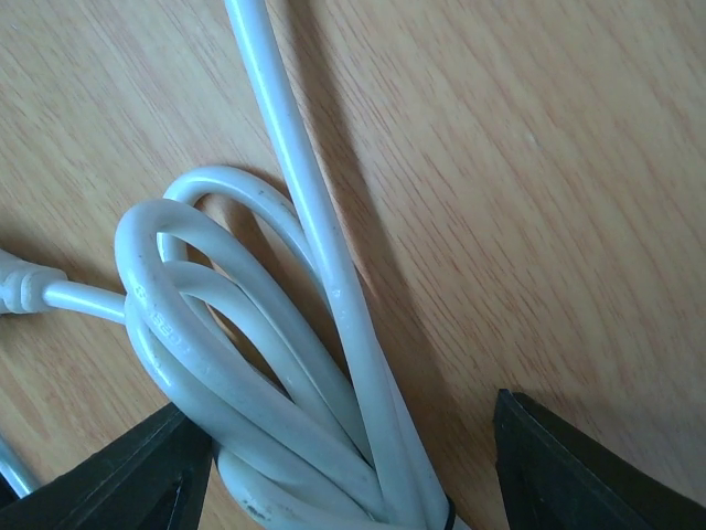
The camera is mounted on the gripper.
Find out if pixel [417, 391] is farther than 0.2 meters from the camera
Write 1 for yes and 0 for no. 0
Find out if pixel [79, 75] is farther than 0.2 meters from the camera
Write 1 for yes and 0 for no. 0
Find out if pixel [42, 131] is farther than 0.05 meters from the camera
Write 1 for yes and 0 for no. 1
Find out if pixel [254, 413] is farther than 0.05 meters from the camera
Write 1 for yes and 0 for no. 1
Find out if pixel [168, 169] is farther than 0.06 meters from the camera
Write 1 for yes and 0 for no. 1
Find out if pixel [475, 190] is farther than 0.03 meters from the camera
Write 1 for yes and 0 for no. 1
